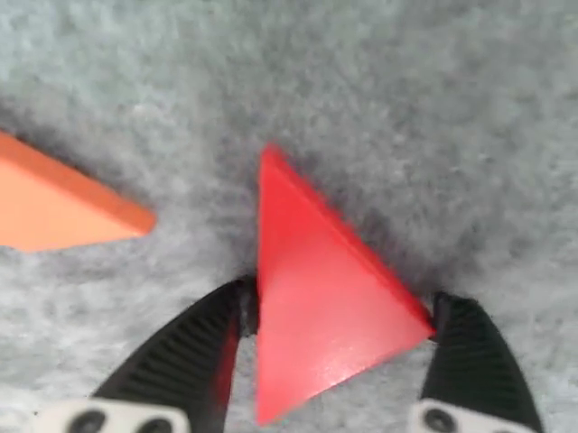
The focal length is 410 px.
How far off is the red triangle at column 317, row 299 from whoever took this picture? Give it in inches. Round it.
4 inches.
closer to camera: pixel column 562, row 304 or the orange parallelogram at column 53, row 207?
The orange parallelogram at column 53, row 207.
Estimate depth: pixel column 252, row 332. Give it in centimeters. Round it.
12 centimeters.
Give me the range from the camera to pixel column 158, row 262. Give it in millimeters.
116 millimeters.
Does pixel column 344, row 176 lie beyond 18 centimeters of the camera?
No.
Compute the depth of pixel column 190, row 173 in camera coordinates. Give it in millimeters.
102 millimeters.
